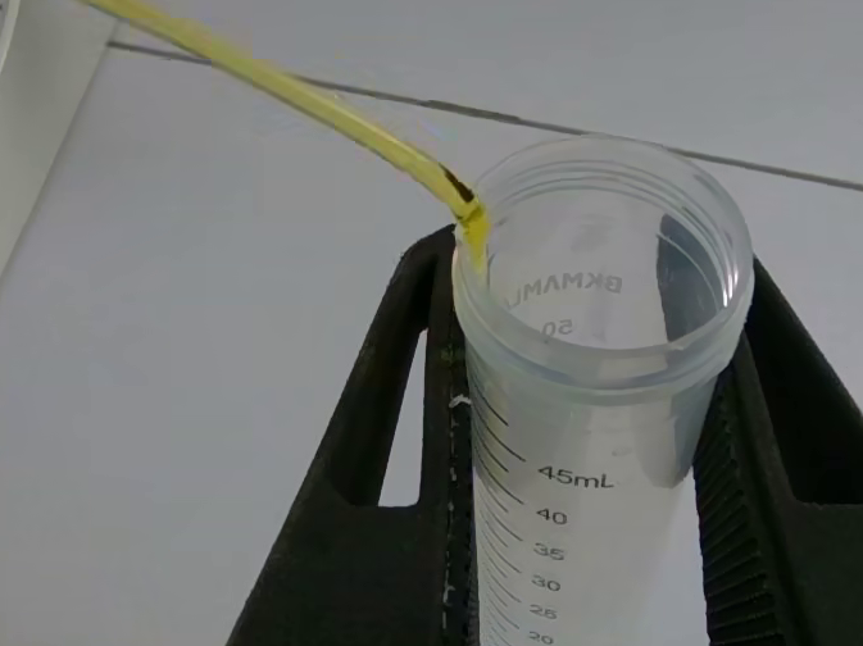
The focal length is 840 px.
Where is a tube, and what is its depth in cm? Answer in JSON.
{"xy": [575, 454], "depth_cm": 13.7}
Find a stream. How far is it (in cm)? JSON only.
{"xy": [126, 12], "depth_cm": 37.3}
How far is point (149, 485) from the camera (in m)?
0.298
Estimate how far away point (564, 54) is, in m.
0.425
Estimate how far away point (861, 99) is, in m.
0.439
